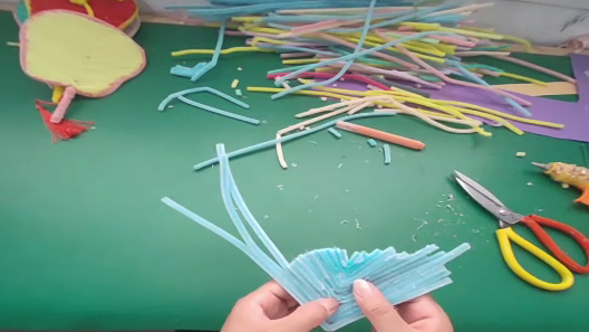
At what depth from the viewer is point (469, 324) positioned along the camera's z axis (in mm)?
322

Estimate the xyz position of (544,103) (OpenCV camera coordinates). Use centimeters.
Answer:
(37.3, -11.6, 54.6)

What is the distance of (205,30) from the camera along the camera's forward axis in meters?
0.626

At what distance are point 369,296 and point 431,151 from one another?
0.312 m

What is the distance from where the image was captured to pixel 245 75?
0.547 meters

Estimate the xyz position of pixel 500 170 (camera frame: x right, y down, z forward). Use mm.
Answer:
(270, 12, 457)

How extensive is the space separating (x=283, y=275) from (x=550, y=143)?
0.462 meters

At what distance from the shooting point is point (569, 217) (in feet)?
1.355

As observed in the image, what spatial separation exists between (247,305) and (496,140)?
442 mm

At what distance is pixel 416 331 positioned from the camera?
0.204 m

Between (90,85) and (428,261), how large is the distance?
0.504 m

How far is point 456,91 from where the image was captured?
0.539m

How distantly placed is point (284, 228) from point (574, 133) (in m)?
0.456

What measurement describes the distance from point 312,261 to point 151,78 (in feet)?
1.430

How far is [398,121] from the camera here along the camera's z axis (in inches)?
19.70

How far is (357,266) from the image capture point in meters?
0.239

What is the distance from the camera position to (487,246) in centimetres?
38.0

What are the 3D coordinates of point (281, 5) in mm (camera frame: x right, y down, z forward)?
(-17, -288, 567)
